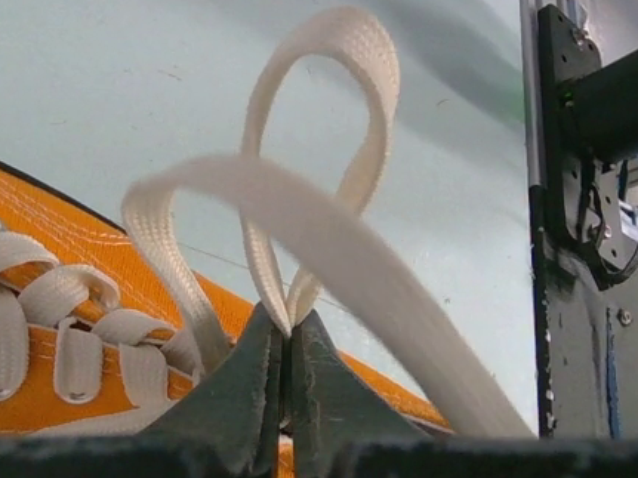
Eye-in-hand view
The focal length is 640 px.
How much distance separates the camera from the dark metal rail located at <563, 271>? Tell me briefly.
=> Looks like 386 millimetres.
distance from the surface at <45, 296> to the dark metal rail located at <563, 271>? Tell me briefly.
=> 324 millimetres or so.
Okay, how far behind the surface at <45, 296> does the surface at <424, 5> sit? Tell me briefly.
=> It's 249 millimetres farther away.
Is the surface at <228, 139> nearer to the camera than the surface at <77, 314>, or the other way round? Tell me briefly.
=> The surface at <77, 314> is closest.
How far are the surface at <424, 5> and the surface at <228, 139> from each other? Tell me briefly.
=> Somewhere around 192 millimetres.
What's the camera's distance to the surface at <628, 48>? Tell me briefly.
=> I'd estimate 581 millimetres.
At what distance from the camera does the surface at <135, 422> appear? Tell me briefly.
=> Estimated at 140 millimetres.
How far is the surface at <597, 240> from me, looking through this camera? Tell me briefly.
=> Roughly 398 millimetres from the viewpoint.
